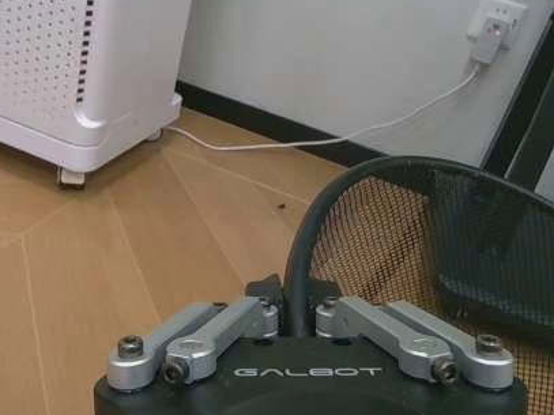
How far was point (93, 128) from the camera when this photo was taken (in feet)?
2.52

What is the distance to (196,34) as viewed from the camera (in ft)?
3.95

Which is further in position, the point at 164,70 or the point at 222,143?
the point at 222,143

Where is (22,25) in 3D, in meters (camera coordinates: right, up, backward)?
(-0.355, 0.254, -0.715)

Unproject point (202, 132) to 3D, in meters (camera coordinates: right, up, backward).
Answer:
(-0.167, 0.168, -1.182)

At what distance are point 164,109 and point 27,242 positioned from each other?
37.9cm

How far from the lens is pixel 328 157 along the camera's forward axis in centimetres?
122.3

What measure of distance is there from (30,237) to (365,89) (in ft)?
2.41

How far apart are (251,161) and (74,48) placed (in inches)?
19.19

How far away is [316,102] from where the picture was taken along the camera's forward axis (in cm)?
119.0

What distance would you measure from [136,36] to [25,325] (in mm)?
433

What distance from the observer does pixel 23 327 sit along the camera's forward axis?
60.5 centimetres

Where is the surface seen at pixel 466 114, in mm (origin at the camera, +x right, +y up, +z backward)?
(393, 193, -1104)

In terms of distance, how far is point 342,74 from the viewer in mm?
1146

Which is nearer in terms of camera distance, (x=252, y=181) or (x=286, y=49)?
(x=252, y=181)

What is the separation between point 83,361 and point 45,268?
0.16 meters

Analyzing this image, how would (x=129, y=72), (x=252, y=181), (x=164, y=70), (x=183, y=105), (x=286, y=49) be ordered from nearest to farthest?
(x=129, y=72) < (x=164, y=70) < (x=252, y=181) < (x=286, y=49) < (x=183, y=105)

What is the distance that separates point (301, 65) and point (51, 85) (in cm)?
58.3

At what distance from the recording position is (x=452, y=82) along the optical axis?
3.559 feet

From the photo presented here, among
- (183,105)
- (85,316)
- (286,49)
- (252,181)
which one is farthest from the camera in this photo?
(183,105)

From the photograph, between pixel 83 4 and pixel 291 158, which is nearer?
pixel 83 4

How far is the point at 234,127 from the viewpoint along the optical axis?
1.25m

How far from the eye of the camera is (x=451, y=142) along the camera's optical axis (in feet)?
3.73
